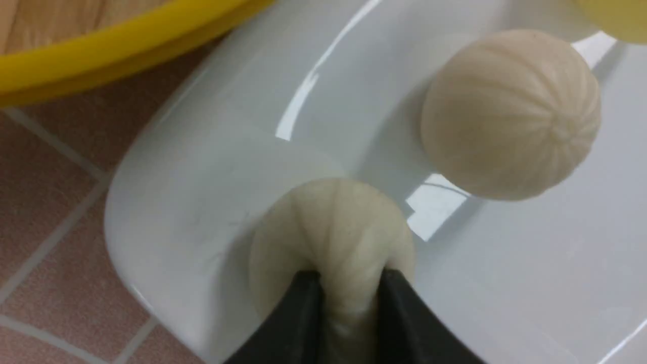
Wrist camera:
[request] Between the point at (217, 63) and the point at (120, 194), what's the distance (inches)? Answer in a sentence.
[reply] The Euclidean distance from the point at (217, 63) to the point at (120, 194) measures 1.7 in.
[request] So how far is the point at (315, 234) from the point at (309, 254) (inches)? Answer in a sentence.
[reply] The actual distance between the point at (315, 234) and the point at (309, 254) is close to 0.2 in.
[request] Given the point at (310, 121) and the point at (315, 234), return the one closer to the camera. Answer in a sentence.
[reply] When the point at (310, 121) and the point at (315, 234) are compared by distance to the camera, the closer is the point at (315, 234).
[request] What's farther from the viewpoint: the point at (293, 158) or the point at (309, 254)? Answer in a sentence.
[reply] Comparing the point at (293, 158) with the point at (309, 254), the object at greater depth is the point at (293, 158).
[request] Find the depth of the point at (217, 63). (in inches) Answer in a sentence.
[reply] The camera is separated from the point at (217, 63) by 4.8 in.
[request] In this picture, how far from the camera is the point at (120, 194) (inches)? Answer in a sentence.
[reply] Looking through the camera, the point at (120, 194) is about 4.8 in away.
